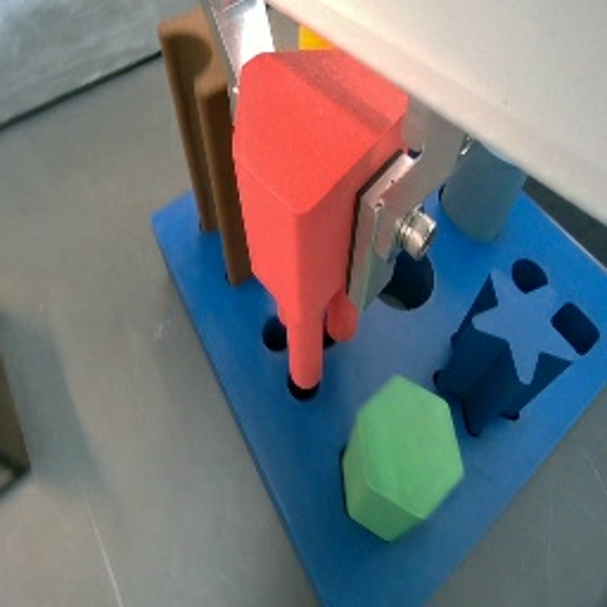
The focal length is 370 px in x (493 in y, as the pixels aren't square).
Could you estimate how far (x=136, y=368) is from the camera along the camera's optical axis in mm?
259

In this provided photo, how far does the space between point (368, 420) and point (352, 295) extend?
1.45 inches

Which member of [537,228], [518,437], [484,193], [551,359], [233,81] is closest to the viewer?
[233,81]

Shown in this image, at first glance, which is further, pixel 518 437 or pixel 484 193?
pixel 484 193

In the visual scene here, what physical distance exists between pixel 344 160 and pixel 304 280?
0.03 m

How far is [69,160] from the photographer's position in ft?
1.13

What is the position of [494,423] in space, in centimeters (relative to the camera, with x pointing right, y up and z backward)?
(10.4, -4.7, -19.3)

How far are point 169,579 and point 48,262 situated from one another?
0.695 feet

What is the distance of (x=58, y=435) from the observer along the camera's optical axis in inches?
9.45

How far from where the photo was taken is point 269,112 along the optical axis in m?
0.11

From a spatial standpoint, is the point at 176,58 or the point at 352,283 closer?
the point at 352,283

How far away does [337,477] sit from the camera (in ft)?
0.60

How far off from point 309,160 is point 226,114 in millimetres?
63

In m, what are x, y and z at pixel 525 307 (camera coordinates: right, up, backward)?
(0.102, -0.001, -0.164)

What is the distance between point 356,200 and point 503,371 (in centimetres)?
9.5

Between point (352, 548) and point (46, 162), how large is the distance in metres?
0.36

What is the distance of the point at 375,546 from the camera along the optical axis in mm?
170

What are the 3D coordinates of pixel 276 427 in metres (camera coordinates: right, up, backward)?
(-0.011, -0.049, -0.192)

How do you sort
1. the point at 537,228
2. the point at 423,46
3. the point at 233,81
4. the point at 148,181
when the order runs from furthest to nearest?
1. the point at 148,181
2. the point at 537,228
3. the point at 233,81
4. the point at 423,46

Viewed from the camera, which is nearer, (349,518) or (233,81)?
(233,81)

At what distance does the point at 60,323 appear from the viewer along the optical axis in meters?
0.27

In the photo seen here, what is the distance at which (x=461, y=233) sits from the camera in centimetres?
24.6

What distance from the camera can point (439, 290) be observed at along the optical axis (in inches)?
8.95
